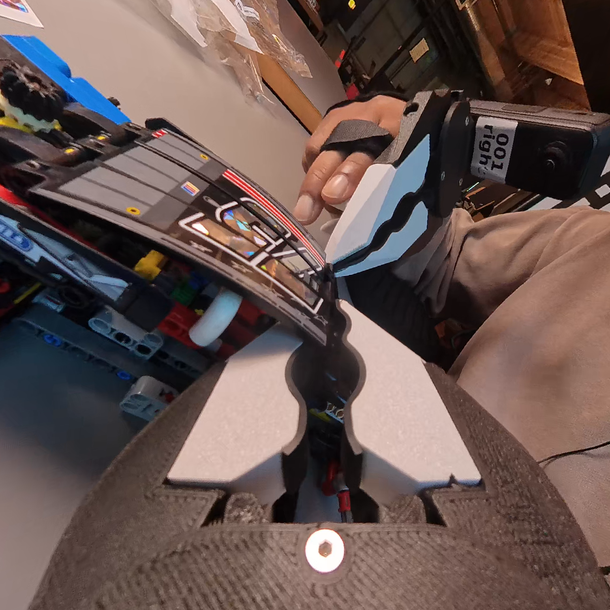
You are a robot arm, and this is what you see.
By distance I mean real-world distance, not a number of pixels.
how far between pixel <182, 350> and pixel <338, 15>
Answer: About 241.1 inches.
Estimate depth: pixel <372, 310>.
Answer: About 12.4 inches.
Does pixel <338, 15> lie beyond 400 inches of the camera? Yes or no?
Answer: No.
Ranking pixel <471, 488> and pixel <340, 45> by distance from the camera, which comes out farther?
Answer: Pixel <340, 45>.
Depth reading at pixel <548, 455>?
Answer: About 9.5 inches.
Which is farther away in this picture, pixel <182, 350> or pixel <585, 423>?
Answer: Pixel <585, 423>.
